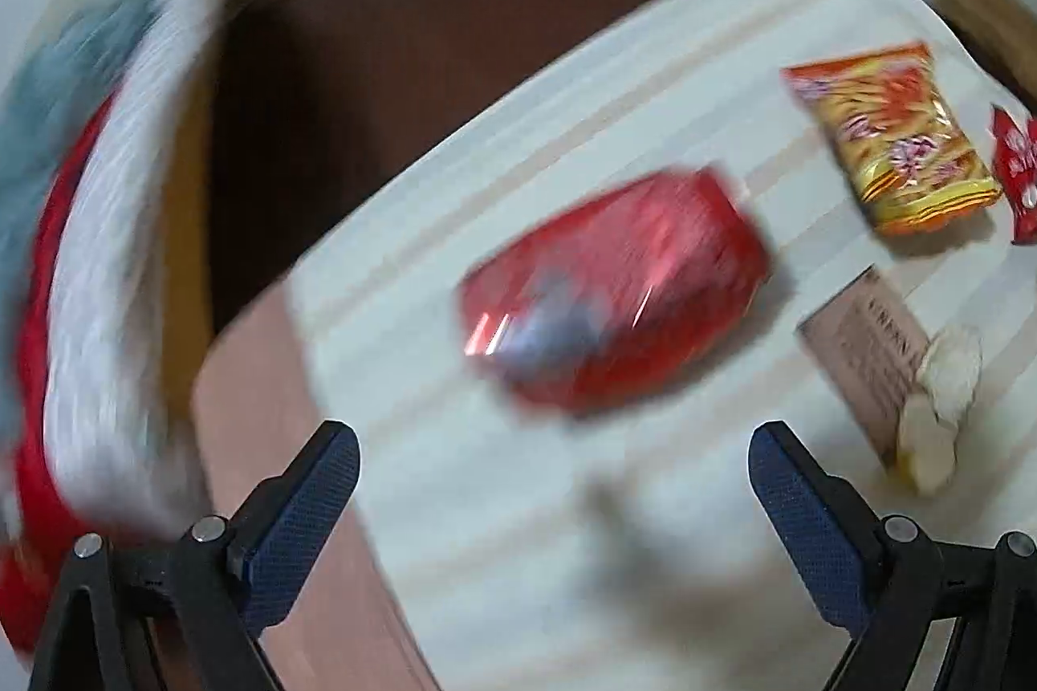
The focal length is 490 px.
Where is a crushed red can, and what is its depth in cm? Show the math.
Pixel: (616, 293)
Edge pixels: (495, 376), (740, 213)
Apparent size = √((740 - 495)² + (376 - 213)²) = 294 px
Actual size ≈ 10.7 cm
Depth = focal length · actual size / apparent size = 490 · 10.7 / 294 = 17.8 cm
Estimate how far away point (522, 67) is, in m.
0.929
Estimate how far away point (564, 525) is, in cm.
19.8
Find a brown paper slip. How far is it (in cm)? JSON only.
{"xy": [864, 355], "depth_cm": 17.9}
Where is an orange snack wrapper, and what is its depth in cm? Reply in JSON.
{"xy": [897, 132], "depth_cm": 17.3}
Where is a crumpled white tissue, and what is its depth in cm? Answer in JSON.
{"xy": [941, 388], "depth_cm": 15.0}
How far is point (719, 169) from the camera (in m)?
0.230
